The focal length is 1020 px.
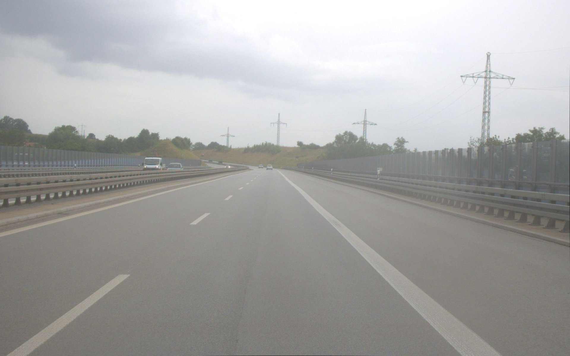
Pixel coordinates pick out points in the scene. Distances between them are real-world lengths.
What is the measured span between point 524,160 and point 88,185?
15.9 m

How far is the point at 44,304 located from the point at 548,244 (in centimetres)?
1160

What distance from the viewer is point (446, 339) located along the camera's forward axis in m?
8.79

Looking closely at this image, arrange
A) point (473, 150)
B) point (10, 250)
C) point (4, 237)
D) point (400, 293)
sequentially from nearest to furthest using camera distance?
1. point (400, 293)
2. point (10, 250)
3. point (4, 237)
4. point (473, 150)

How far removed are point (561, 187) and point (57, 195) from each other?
53.7ft

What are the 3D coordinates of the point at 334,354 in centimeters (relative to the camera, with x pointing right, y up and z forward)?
(41, -143, 811)

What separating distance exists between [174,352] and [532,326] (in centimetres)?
348

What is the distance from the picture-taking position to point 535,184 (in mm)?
31018

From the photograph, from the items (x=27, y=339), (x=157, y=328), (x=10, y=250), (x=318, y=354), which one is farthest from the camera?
(x=10, y=250)

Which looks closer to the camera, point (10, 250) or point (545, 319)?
point (545, 319)

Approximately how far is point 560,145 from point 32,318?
20861 millimetres

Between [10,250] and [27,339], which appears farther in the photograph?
[10,250]

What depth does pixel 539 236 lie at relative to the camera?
21534 millimetres

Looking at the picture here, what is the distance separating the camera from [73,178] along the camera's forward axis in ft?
120

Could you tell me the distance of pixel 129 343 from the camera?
850cm

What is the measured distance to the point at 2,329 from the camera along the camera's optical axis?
29.7 feet

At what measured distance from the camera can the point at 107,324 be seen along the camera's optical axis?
31.1ft

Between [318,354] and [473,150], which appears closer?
[318,354]

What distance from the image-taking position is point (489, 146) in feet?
124

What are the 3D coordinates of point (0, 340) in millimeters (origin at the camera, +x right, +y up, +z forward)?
(-2359, -1379, 8501)

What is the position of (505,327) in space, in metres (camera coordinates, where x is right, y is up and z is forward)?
(2.08, -1.42, 9.52)

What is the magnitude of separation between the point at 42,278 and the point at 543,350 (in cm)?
701

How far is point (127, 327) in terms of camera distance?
9.33m
